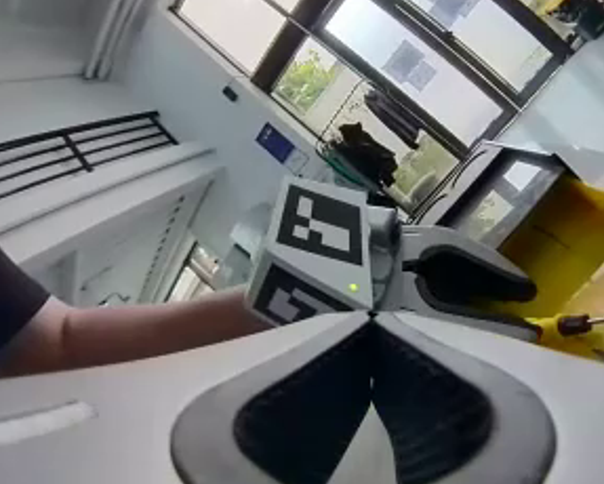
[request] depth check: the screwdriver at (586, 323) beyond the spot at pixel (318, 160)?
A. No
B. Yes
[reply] A
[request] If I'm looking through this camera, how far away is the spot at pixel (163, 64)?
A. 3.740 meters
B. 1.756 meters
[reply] A
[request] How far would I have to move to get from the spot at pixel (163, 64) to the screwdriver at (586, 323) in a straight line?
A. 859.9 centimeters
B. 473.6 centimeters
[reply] B
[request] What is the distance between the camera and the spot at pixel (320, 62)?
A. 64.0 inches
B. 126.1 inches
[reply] B
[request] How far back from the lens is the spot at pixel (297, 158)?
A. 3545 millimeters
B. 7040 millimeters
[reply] A
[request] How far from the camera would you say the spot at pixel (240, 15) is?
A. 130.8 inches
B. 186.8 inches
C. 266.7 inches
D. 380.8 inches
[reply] A
